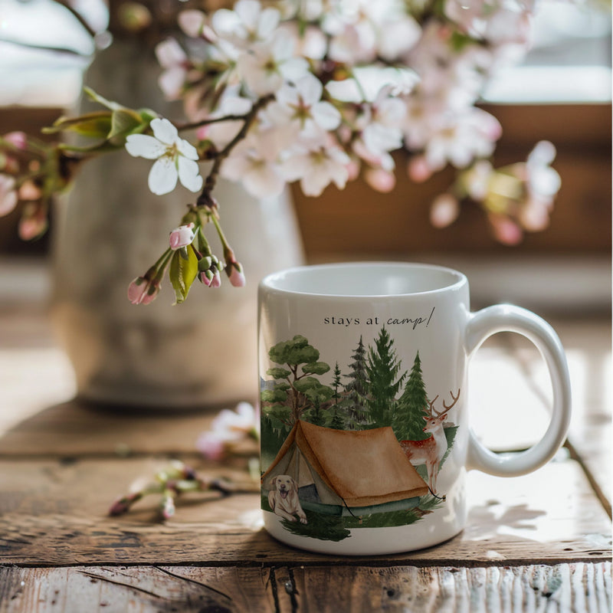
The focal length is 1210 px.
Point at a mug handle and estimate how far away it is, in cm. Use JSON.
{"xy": [558, 382], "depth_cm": 46.0}
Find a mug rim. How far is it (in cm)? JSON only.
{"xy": [352, 265], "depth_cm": 52.3}
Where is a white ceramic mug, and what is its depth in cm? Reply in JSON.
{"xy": [381, 403], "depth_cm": 44.3}
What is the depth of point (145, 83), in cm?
61.3
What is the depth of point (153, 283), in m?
0.425
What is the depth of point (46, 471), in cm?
55.1
